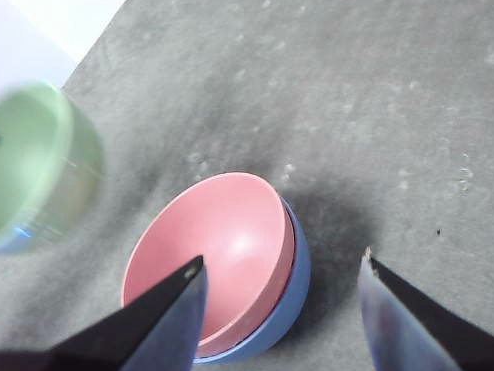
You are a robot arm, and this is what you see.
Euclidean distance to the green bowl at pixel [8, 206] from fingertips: 36 cm
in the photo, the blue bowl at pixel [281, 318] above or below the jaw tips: below
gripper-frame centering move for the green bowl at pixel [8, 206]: left by 24 cm, down by 9 cm
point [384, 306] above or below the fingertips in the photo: below
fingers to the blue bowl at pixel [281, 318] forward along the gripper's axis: 15 cm
